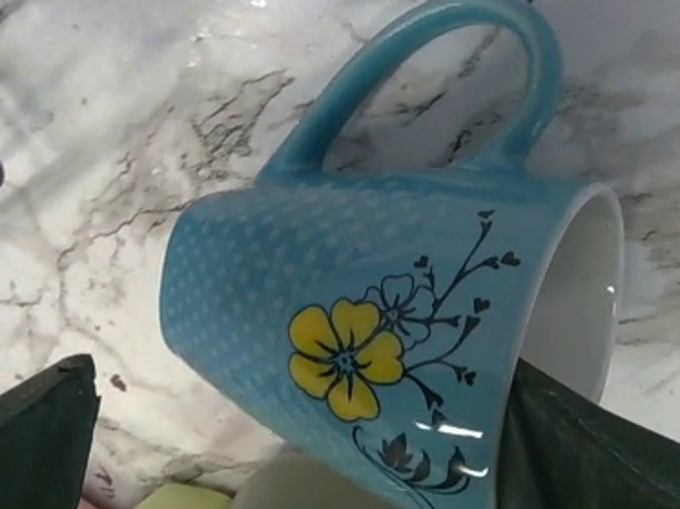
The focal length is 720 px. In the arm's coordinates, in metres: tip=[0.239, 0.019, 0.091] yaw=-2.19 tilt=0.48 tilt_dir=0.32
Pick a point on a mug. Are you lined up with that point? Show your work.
Mug: at (360, 307)
Going straight down, the gripper lands at: (291, 368)
Error right in the picture ≈ 0.016 m
Error up in the picture ≈ 0.022 m
Picture right, in the arm's axes = (cos(yaw), sin(yaw)) = (cos(-2.19), sin(-2.19)) = (-0.580, -0.814)
Picture up, in the arm's axes = (-sin(yaw), cos(yaw)) = (0.814, -0.580)
Move = error right × picture right + error up × picture up = 0.016 × (-0.580, -0.814) + 0.022 × (0.814, -0.580) = (0.009, -0.026) m
New position = tip + move = (0.239, 0.019) + (0.009, -0.026) = (0.248, -0.007) m
Distance to move = √(0.009² + (-0.026)²) = 0.028 m
Lined up (within 0.02 m)? 0.028 ≥ 0.02, so no
